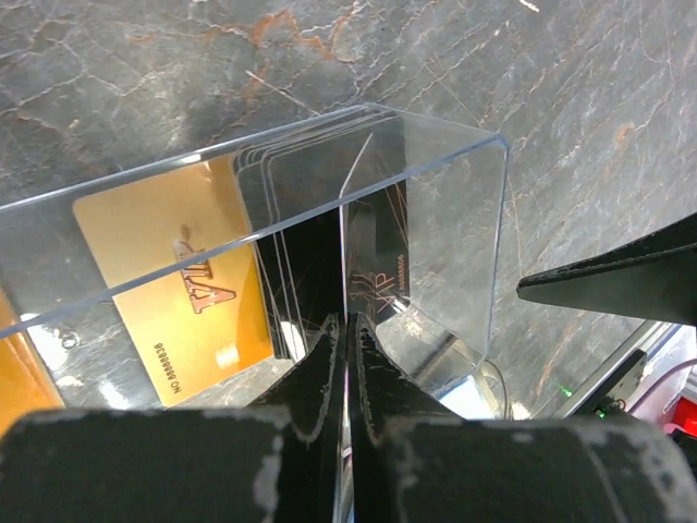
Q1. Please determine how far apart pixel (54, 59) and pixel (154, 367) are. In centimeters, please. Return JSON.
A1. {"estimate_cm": 10.5}

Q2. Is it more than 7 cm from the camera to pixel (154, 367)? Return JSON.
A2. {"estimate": true}

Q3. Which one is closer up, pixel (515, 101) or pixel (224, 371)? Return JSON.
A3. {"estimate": "pixel (224, 371)"}

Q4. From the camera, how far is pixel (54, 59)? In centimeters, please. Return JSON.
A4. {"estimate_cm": 11.9}

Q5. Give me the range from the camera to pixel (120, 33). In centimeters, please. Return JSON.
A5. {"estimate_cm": 12.5}

